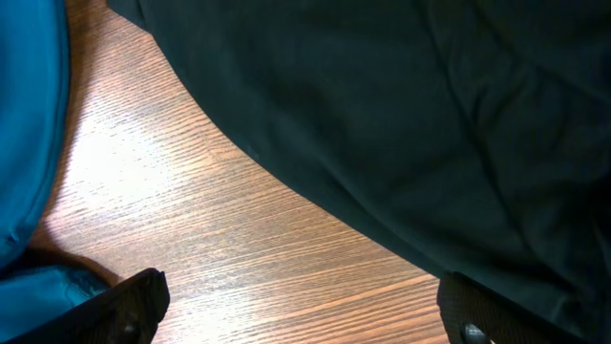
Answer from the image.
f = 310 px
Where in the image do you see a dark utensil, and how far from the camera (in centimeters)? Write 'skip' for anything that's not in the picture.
skip
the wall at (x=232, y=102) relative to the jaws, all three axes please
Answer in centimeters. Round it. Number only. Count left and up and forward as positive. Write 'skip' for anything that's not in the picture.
skip
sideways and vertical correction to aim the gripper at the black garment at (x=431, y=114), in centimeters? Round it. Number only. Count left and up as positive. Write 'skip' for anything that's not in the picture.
-8, 2
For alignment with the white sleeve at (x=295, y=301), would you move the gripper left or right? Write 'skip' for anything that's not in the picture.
skip
